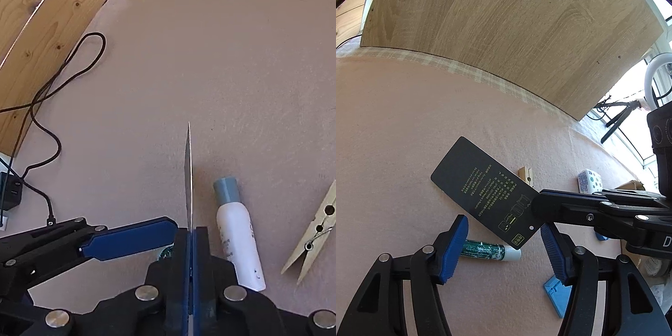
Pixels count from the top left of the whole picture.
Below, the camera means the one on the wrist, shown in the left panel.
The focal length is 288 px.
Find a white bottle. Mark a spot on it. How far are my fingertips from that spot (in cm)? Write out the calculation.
Where the fingertips would meet: pixel (193, 240), depth: about 12.9 cm
White bottle: pixel (238, 234), depth: about 15.7 cm
Ahead = object depth - fingertip depth = 15.7 - 12.9 = 2.8 cm
Right of the fingertips: about 2.6 cm
Down from the fingertips: about 0.5 cm
Total distance = sqrt(ahead^2 + right^2 + down^2) = sqrt(2.8^2 + 2.6^2 + 0.5^2) = 3.9 cm
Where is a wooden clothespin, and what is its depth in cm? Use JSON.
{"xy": [318, 232], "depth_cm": 13.9}
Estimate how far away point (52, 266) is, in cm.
15.0
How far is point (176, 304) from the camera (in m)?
0.08
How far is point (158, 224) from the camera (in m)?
0.17
